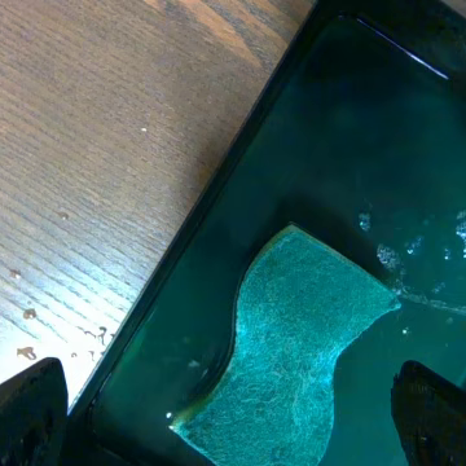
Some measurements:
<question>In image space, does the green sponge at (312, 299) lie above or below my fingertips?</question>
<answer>above</answer>
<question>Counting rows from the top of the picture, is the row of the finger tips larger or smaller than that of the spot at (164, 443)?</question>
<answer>smaller</answer>
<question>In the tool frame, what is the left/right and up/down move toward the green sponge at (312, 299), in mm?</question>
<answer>right by 39 mm and down by 43 mm</answer>
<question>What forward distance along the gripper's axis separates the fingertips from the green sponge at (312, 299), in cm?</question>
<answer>9.4 cm</answer>
